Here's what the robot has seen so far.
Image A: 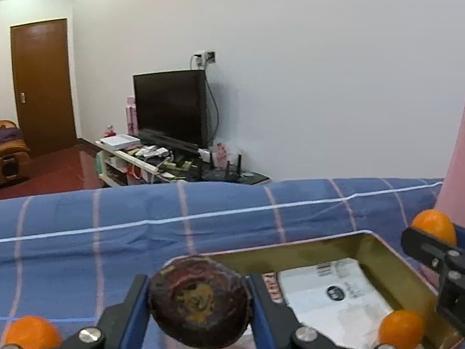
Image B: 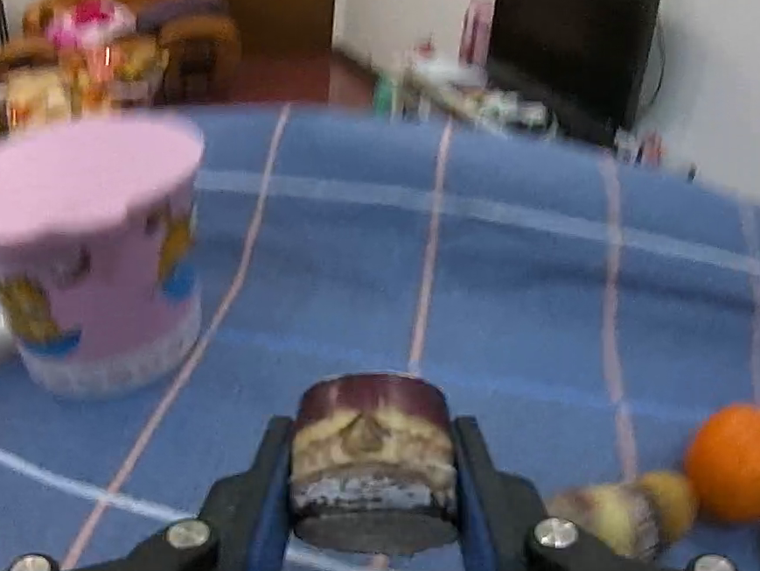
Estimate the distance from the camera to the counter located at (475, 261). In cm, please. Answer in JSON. {"result_cm": 25.3}
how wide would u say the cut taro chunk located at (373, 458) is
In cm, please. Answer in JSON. {"result_cm": 3.2}
